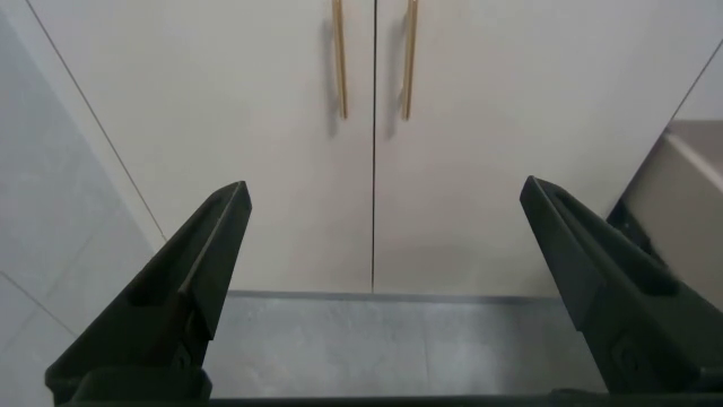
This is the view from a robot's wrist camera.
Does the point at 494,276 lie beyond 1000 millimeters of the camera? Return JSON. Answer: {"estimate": false}
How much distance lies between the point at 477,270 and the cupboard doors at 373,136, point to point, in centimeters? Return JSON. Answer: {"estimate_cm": 37.9}
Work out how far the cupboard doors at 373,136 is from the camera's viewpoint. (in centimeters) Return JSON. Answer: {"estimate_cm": 51.6}
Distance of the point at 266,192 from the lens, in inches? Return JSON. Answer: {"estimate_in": 23.3}
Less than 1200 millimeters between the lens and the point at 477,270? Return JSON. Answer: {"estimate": true}
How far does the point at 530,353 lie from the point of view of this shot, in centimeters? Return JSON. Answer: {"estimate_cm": 79.2}
